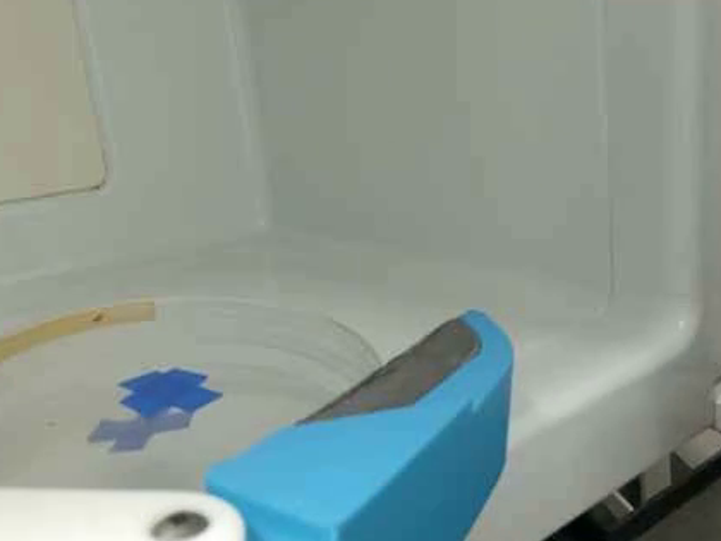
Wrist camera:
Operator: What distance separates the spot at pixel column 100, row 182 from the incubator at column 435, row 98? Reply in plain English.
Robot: The real-world distance between the spot at pixel column 100, row 182 and the incubator at column 435, row 98 is approximately 17.9 cm.
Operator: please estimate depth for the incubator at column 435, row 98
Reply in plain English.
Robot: By my estimate, the incubator at column 435, row 98 is 29.1 cm from the camera.
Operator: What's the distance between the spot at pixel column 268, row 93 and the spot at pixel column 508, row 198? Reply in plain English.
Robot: Taking depth into account, the spot at pixel column 268, row 93 and the spot at pixel column 508, row 198 are 17.3 cm apart.
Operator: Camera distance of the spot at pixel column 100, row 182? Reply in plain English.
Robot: Seen from the camera, the spot at pixel column 100, row 182 lies at a depth of 37.7 cm.
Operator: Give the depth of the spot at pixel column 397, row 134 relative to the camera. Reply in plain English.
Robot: Along the camera's viewing axis, the spot at pixel column 397, row 134 is 31.5 cm out.
